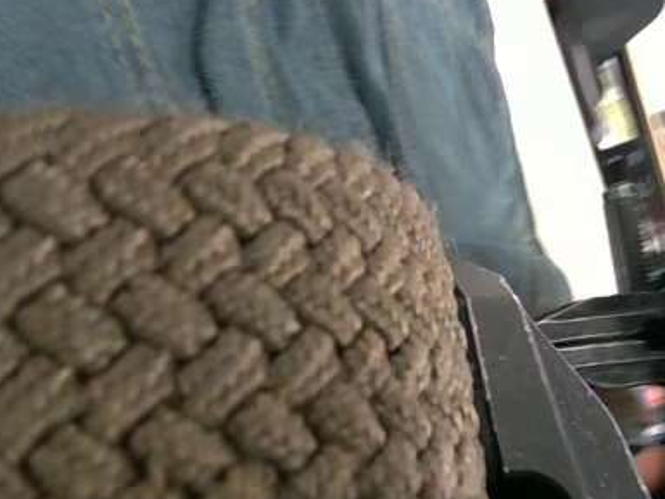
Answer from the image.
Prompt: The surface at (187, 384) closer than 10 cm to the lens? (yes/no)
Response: Yes.

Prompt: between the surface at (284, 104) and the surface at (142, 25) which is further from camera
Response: The surface at (284, 104).

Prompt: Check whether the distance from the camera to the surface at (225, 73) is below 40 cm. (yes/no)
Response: Yes.

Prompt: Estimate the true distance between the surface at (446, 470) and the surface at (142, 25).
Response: 14.3 cm.

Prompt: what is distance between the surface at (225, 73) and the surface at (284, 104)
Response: 2.7 cm.

